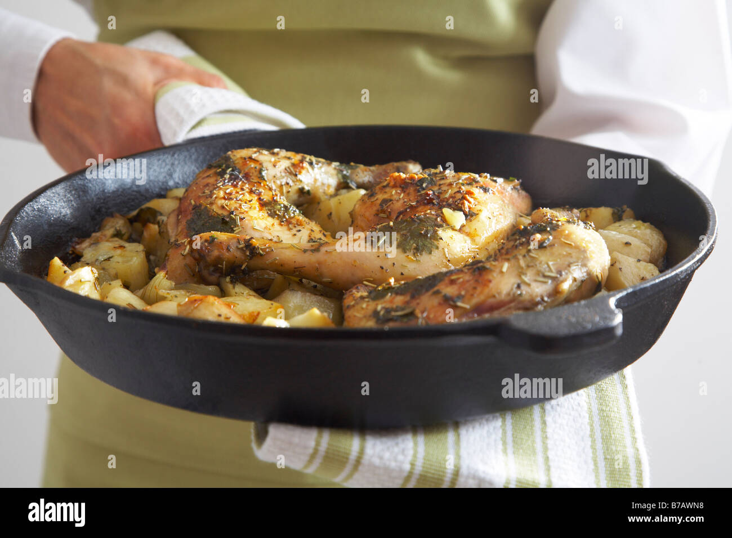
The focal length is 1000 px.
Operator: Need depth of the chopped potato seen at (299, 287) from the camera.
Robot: about 49.1 cm
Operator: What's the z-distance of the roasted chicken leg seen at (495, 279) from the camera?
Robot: about 42.7 cm
